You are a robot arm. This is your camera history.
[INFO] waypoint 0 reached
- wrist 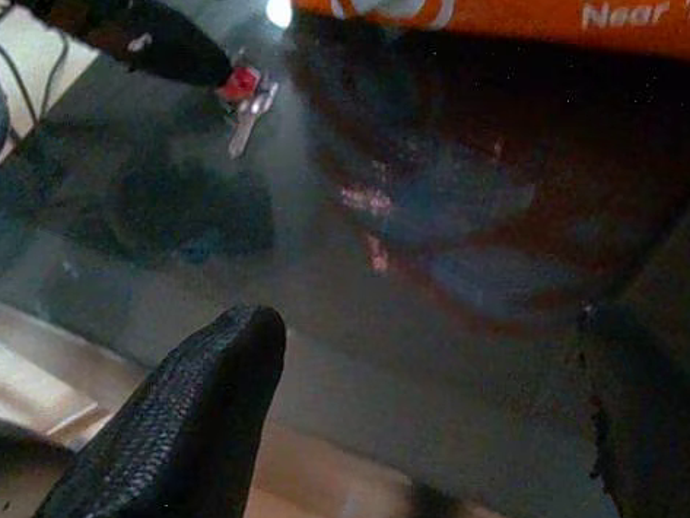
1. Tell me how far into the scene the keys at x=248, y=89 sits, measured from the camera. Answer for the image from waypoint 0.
29.4 cm.
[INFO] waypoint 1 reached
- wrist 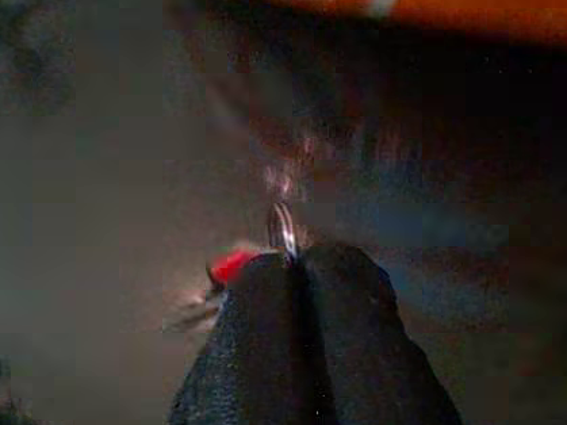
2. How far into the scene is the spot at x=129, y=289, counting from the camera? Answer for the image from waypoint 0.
24.8 cm.
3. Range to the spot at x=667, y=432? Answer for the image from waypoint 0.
7.1 cm.
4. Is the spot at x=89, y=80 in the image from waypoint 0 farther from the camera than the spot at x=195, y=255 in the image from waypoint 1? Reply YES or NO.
YES.
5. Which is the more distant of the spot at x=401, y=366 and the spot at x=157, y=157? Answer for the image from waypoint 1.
The spot at x=157, y=157.
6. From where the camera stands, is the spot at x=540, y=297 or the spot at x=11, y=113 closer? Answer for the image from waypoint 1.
The spot at x=540, y=297.
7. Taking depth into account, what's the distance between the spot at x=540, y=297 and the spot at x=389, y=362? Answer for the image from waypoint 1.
8.0 cm.
